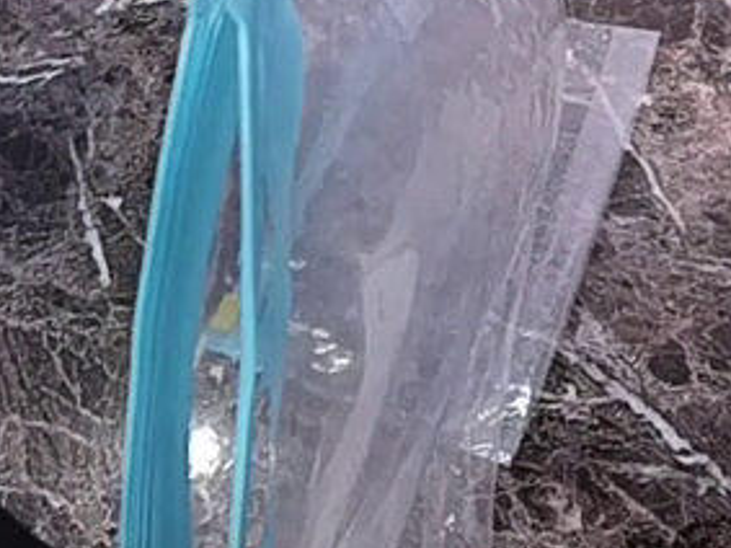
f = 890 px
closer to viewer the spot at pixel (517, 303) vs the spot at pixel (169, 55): The spot at pixel (517, 303).
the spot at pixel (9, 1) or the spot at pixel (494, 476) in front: The spot at pixel (494, 476).
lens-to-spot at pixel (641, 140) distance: 358 millimeters.
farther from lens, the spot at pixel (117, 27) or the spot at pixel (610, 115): The spot at pixel (117, 27).
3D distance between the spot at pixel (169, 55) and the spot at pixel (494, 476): 253 millimeters.
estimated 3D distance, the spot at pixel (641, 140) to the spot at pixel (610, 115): 17 millimeters.
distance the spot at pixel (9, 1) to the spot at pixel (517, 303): 333 millimeters.
